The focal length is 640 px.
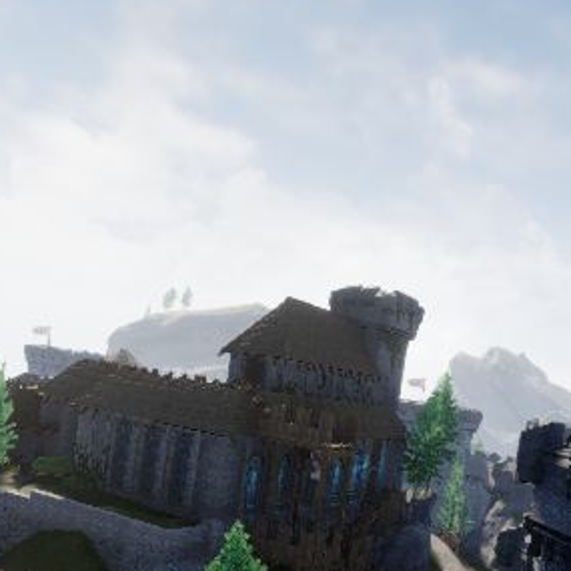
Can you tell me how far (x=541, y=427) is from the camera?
67.9 ft

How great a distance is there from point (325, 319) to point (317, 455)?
22.0 m

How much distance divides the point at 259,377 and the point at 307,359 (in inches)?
239

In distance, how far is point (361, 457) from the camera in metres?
57.7

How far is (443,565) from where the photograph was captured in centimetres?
6284

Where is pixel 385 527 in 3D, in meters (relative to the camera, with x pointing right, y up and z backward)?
(8.87, -22.05, -55.21)

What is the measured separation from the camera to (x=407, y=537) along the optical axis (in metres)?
57.0

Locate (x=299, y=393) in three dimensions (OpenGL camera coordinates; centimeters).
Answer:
(127, -938, -5517)

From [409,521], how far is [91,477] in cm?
2902

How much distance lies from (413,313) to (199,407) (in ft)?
99.3

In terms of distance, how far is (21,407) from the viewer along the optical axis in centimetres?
6046

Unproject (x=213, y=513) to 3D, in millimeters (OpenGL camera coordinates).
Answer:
(-4912, -15583, -43348)

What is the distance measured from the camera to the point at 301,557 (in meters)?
40.5

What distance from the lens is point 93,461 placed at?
169 ft

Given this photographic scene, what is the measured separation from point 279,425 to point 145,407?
10.9m

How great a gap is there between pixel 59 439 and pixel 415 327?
36.3m

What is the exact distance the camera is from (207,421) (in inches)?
1777

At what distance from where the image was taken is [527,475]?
810 inches
